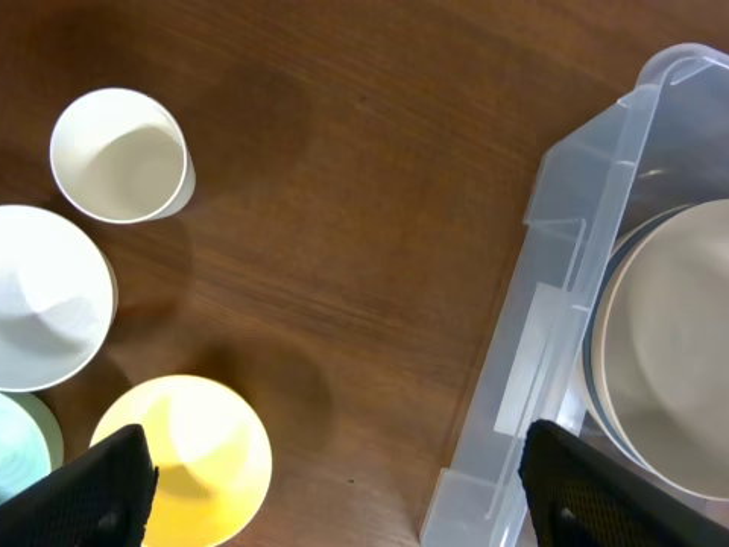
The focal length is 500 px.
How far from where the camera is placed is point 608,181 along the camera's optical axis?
270 mm

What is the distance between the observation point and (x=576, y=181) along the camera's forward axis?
0.32 m

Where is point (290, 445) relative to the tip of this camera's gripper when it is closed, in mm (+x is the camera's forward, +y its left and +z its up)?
(284, 52, -99)

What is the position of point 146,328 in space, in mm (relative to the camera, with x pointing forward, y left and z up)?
(362, 164, -42)

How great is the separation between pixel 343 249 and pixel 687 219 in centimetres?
24.4

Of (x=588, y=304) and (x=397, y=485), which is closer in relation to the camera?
(x=588, y=304)

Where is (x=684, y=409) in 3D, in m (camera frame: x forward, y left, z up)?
(0.395, -0.251, -0.107)

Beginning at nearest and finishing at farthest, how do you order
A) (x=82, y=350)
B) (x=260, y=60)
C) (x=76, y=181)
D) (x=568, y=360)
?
(x=568, y=360) < (x=76, y=181) < (x=82, y=350) < (x=260, y=60)

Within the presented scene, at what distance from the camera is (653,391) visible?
0.40 m

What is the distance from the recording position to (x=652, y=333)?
398 mm

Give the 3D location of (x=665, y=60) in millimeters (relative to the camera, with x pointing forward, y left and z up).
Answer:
(267, -160, 113)

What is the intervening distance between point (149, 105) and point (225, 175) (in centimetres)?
9.0

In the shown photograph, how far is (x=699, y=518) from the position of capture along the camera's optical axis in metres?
0.06

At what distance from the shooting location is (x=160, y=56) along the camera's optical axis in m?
0.36

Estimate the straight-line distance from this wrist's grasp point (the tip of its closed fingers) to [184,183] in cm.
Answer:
24.3

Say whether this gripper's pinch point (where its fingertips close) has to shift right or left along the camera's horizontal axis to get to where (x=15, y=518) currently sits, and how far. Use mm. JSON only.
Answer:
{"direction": "left", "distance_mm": 38}

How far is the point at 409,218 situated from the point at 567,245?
128mm

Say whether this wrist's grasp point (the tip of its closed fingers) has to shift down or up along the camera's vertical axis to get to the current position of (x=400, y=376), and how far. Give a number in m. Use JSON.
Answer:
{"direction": "down", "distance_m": 0.047}

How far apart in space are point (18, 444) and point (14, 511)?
368 millimetres

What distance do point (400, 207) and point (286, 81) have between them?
13.0cm

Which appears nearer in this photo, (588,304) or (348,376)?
(588,304)

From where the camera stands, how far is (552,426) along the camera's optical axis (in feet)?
0.29

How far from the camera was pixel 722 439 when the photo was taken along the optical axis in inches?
14.88

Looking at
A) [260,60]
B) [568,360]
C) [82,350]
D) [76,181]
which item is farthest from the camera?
[260,60]

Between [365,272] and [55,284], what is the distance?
0.23m

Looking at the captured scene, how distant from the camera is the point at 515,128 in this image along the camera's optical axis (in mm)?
400

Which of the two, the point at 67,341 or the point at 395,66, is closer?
the point at 67,341
